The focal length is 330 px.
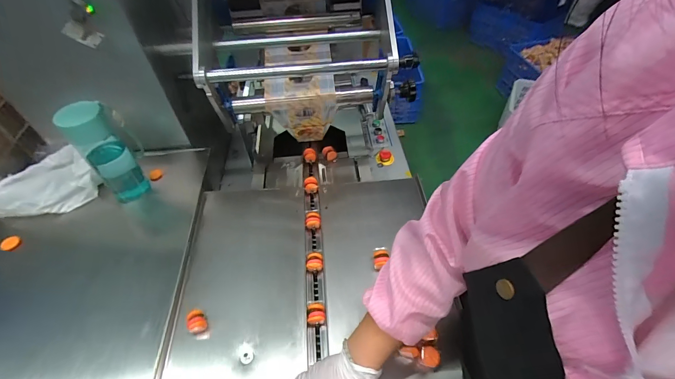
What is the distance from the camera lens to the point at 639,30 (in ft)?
0.613

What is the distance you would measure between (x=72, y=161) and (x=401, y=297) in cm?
79.8

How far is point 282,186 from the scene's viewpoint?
0.766m

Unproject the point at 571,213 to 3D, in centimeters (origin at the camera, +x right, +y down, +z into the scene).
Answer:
(16.5, 1.7, 22.9)

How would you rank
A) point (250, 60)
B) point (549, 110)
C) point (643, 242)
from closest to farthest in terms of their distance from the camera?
point (643, 242), point (549, 110), point (250, 60)

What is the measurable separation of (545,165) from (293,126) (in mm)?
616

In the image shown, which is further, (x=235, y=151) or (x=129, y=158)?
(x=235, y=151)

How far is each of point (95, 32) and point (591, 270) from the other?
2.630 feet

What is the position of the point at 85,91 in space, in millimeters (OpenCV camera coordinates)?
(-516, -201, 667)

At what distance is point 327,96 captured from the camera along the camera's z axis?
27.03 inches

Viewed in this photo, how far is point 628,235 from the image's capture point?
14.9cm

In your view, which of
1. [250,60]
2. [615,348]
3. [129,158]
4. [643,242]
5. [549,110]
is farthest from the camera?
[250,60]

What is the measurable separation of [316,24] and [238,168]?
524 millimetres

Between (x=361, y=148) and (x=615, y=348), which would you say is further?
(x=361, y=148)

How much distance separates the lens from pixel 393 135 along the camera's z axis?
1.047m

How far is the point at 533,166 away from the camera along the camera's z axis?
0.225 m

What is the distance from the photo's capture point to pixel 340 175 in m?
0.788

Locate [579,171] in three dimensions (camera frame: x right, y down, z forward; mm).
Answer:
(157, -12, 211)

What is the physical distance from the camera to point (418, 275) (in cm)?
39.5

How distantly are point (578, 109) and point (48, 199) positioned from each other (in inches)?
34.58

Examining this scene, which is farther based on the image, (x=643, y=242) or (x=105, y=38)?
(x=105, y=38)

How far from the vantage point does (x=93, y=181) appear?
0.708m

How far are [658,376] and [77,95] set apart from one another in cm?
91.3
